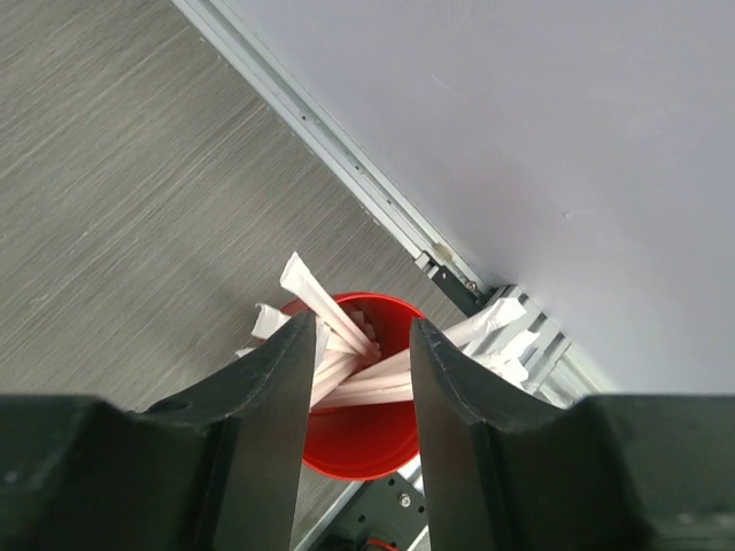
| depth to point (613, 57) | 21.1 centimetres |
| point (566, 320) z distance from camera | 44.2 centimetres |
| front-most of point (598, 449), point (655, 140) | point (598, 449) |
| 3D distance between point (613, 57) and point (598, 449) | 23.3 centimetres |
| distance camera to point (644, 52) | 19.9 centimetres |
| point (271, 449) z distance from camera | 8.3 centimetres |
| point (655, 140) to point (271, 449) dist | 24.2 centimetres |
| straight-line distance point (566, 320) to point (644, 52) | 29.2 centimetres |
